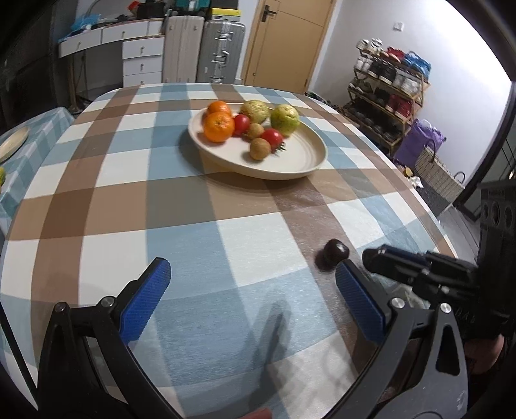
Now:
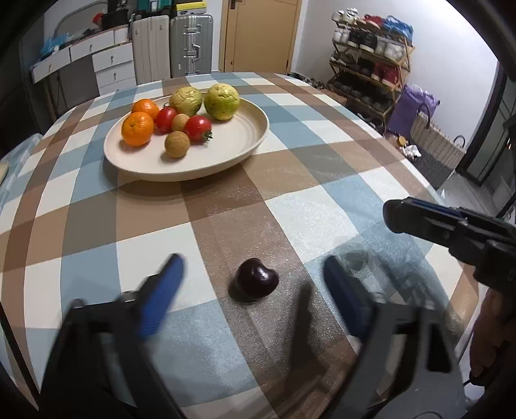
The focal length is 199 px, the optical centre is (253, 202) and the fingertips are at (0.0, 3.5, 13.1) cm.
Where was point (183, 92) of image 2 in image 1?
[256, 104]
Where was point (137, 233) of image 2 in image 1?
[235, 215]
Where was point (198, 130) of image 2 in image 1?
[274, 141]
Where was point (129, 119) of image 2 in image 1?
[213, 116]
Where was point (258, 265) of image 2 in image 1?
[340, 243]
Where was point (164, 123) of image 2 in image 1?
[240, 127]
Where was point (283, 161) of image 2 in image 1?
[333, 177]
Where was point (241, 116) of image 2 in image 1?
[298, 135]
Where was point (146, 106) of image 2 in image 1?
[225, 109]
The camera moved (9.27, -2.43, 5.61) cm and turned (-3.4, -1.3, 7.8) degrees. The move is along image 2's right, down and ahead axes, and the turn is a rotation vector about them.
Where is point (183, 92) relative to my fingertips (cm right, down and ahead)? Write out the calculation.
Same point in image 1: (256, 104)
Lens distortion: too large to triangulate
Depth by eye: about 24.9 cm
Right of the camera: about -10.4 cm
Down from the camera: about -16.2 cm
Offset = (right, down, depth) - fingertips = (-10.4, -16.2, 24.9) - (0.0, 3.5, 13.1) = (-10.4, -19.7, 11.8) cm
Would closing now pinch that exact spot? no
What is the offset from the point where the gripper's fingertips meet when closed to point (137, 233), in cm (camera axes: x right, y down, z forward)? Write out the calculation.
Same point in image 1: (235, 215)
Lens distortion: too large to triangulate
Depth by eye: about 15.6 cm
Right of the camera: about -10.4 cm
Down from the camera: about 2.8 cm
Offset = (right, down, depth) - fingertips = (-10.4, 2.8, 15.6) - (0.0, 3.5, 13.1) = (-10.4, -0.7, 2.5) cm
Would closing now pinch that exact spot? no
